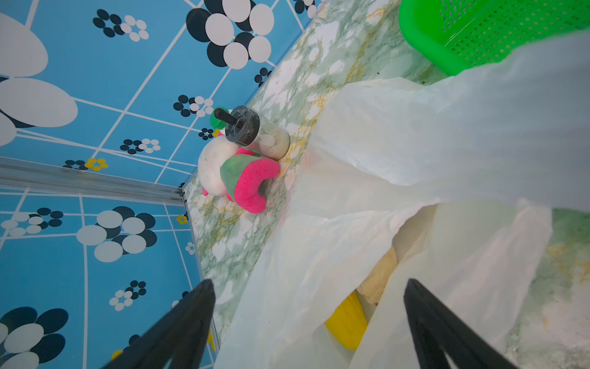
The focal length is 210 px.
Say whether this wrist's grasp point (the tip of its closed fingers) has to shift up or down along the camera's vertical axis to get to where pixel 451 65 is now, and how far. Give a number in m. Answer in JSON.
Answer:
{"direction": "up", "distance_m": 0.147}

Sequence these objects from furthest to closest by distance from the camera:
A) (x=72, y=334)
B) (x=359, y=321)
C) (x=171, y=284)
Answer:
(x=171, y=284) → (x=72, y=334) → (x=359, y=321)

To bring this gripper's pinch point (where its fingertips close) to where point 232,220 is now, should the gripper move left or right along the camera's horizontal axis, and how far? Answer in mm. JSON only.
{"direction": "left", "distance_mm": 169}

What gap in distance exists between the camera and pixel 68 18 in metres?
0.320

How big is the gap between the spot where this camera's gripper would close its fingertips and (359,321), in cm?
21.4

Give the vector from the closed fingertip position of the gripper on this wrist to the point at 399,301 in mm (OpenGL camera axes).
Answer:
(96, -76, -121)

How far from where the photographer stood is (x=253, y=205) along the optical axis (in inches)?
15.61

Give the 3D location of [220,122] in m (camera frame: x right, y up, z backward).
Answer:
(-0.162, 0.084, -0.384)

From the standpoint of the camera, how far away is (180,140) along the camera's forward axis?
544 millimetres

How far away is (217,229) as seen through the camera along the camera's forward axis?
1.602ft

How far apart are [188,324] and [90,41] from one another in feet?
1.620

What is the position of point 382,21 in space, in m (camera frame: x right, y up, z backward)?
(0.132, 0.246, -0.366)

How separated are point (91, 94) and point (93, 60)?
6.4 centimetres

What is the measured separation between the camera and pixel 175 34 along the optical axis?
1.297 feet

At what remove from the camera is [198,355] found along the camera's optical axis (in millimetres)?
84

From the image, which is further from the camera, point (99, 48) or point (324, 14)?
point (324, 14)

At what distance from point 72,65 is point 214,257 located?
420 mm

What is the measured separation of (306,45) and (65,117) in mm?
495

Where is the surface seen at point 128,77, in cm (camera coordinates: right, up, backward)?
(-35.2, 17.2, -40.4)

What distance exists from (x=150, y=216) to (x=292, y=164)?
1.457ft

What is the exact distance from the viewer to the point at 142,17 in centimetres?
35.8

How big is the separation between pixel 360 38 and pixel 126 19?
1.338ft

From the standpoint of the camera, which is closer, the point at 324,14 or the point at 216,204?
the point at 324,14

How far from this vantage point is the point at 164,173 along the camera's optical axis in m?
0.586

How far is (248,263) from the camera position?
416mm

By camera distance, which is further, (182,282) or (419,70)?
(182,282)

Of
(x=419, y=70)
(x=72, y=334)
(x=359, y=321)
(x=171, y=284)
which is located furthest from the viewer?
(x=171, y=284)
